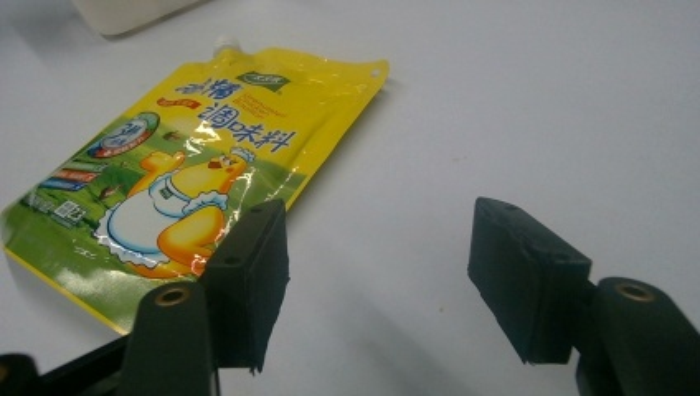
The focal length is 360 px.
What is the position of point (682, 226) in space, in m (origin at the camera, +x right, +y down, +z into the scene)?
(0.143, 0.013, 0.153)

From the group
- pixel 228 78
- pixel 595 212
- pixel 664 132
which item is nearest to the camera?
pixel 595 212

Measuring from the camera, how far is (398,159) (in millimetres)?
197

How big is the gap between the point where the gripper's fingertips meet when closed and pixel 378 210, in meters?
0.07

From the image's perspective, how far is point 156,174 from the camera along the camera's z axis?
178mm

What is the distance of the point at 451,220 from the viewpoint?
6.63 inches

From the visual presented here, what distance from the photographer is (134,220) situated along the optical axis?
163mm

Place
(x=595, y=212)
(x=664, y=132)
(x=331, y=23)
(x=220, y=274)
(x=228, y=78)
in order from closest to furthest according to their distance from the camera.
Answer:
1. (x=220, y=274)
2. (x=595, y=212)
3. (x=664, y=132)
4. (x=228, y=78)
5. (x=331, y=23)

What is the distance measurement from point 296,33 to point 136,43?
152 millimetres

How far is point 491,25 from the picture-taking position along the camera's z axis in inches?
10.89

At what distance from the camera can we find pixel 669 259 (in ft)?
0.47

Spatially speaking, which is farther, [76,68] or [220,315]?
[76,68]

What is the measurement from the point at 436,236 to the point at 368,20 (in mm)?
220

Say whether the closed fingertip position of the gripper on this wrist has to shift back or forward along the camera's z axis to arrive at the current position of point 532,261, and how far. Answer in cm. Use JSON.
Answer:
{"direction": "back", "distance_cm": 4.2}

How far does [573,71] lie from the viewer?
0.23 meters

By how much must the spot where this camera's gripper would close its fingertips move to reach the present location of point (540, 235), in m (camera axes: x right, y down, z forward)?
(0.032, 0.001, -0.036)

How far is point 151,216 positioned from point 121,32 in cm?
25.8

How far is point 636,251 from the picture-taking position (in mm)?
148

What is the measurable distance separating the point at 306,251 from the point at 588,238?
0.409ft

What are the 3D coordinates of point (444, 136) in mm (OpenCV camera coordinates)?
(54, -35, 204)

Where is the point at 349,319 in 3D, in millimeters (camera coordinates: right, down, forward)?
(0, 49, 145)

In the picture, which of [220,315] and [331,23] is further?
[331,23]

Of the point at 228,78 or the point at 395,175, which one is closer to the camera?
the point at 395,175

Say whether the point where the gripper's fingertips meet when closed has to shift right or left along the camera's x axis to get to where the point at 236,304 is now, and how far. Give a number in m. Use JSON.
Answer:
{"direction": "left", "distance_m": 0.030}

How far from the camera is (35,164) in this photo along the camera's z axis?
0.23m

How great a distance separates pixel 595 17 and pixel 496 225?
0.27 metres

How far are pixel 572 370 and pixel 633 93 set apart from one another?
6.94 inches
